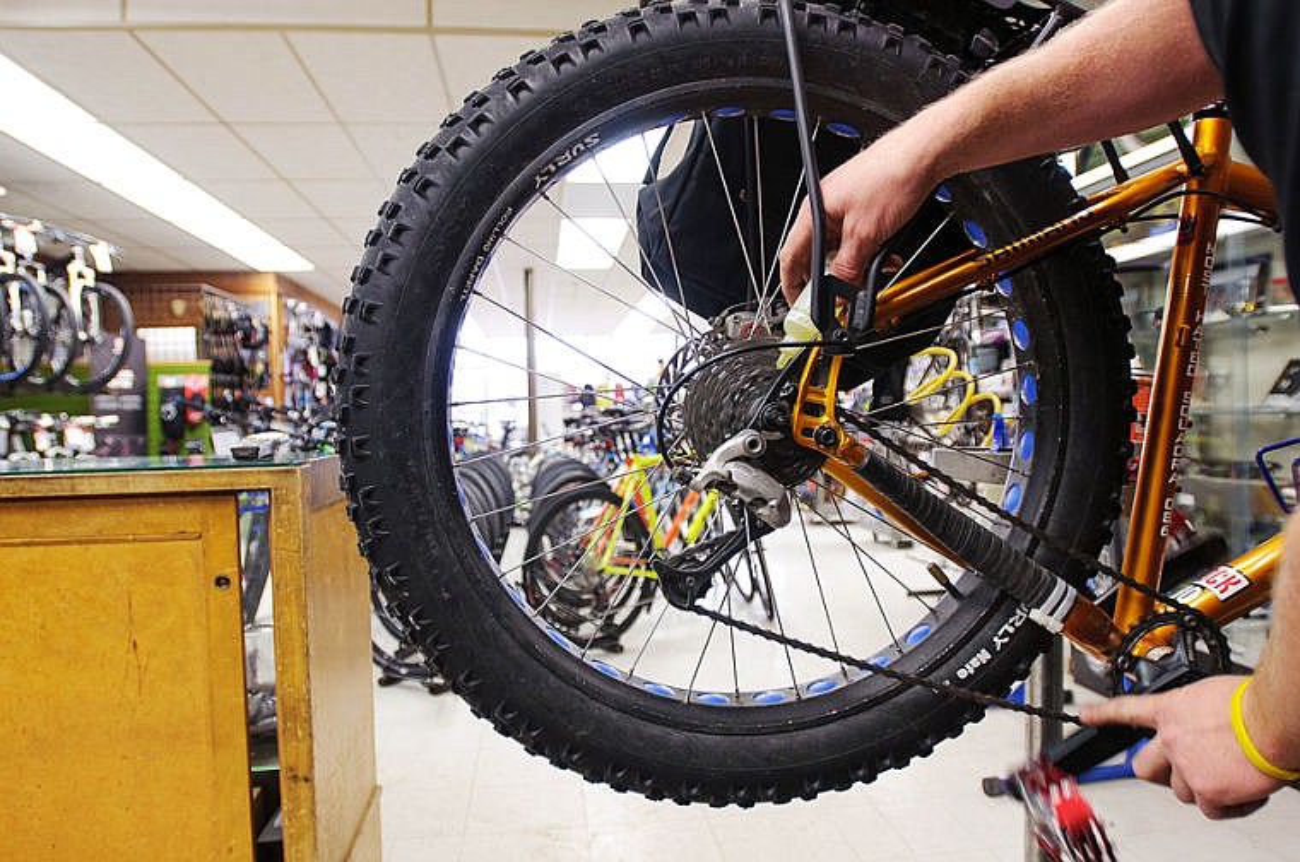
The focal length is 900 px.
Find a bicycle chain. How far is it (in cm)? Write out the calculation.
Position in the image: (931, 681)
Opposite edges: (690, 609), (1203, 614)
Apparent size = sqrt((1203 - 690)^2 + (614 - 609)^2) = 513 px
Physical size ≈ 40.9 cm
Depth = focal length * physical size / apparent size = 900 * 40.9 / 513 = 71.8 cm
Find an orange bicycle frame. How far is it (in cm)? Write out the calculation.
Position in the image: (1169, 373)
Opposite edges: (1092, 650), (1199, 117)
Apparent size = sqrt((1199 - 1092)^2 + (650 - 117)^2) = 544 px
Physical size ≈ 46.3 cm
Depth = focal length * physical size / apparent size = 900 * 46.3 / 544 = 76.6 cm
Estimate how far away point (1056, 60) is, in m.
0.539
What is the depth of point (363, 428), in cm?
67.5
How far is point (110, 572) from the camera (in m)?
0.891
